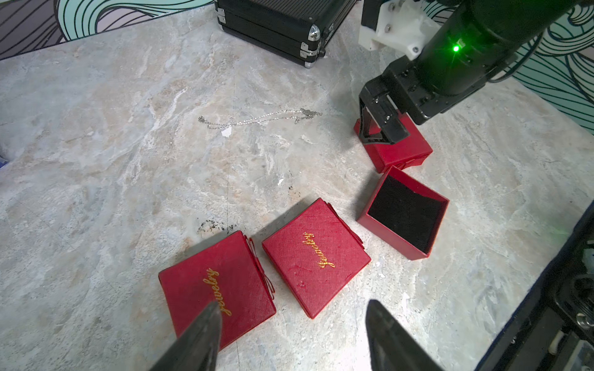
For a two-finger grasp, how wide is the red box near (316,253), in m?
Best guess: 0.088m.
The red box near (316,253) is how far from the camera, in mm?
220mm, roughly.
